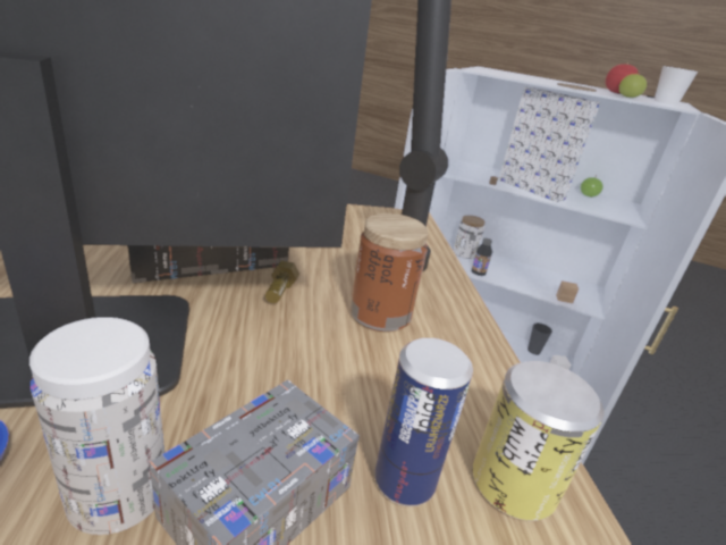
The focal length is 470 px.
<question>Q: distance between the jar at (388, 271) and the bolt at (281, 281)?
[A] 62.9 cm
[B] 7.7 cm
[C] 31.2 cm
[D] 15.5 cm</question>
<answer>[D]</answer>
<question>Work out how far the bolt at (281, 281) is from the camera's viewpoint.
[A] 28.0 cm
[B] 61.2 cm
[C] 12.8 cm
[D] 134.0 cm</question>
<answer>[B]</answer>
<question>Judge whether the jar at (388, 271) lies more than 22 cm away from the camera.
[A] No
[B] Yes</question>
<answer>[B]</answer>
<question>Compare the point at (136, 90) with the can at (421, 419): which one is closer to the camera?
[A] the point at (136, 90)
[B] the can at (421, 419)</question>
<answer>[B]</answer>
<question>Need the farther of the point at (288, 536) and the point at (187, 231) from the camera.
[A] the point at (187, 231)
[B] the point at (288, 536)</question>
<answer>[A]</answer>
